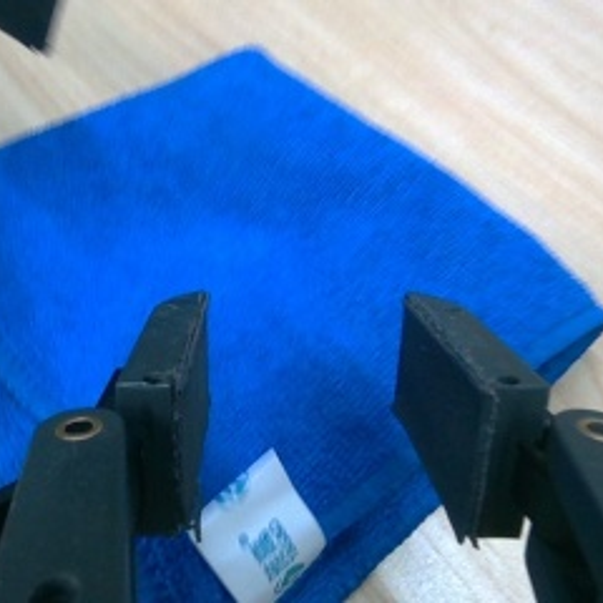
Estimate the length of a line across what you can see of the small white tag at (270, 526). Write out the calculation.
Physical size ~ 2.2 cm
Endpoints: (217, 573), (300, 500)
Size in pixels = sqrt((300 - 217)**2 + (573 - 500)**2) = 111 px
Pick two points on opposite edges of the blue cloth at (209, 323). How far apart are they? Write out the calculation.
Physical size ~ 15.9 cm
Endpoints: (16, 141), (418, 521)
Size in pixels = sqrt((418 - 16)**2 + (521 - 141)**2) = 553 px
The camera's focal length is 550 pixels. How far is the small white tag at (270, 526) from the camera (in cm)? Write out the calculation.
Distance from the camera = focal length * physical size / size in pixels = 550 * 2.2 / 111 = 10.9 cm
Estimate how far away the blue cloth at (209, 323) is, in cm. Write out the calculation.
Distance from the camera = focal length * physical size / size in pixels = 550 * 15.9 / 553 = 15.8 cm
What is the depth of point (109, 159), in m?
0.174
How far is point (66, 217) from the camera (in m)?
0.164
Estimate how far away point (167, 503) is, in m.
0.074
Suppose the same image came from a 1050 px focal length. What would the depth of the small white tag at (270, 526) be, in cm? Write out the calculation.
Distance from the camera = focal length * physical size / size in pixels = 1050 * 2.2 / 111 = 20.8 cm
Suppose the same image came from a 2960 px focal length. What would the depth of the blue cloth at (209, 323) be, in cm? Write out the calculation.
Distance from the camera = focal length * physical size / size in pixels = 2960 * 15.9 / 553 = 85.1 cm
